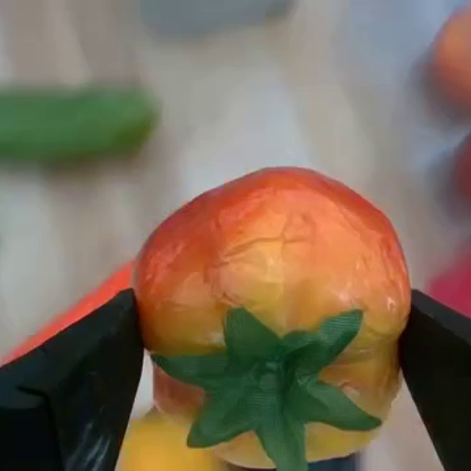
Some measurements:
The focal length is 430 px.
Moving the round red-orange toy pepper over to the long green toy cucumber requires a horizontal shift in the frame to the left.
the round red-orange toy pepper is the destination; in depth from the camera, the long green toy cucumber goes closer
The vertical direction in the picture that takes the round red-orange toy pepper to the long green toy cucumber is up.
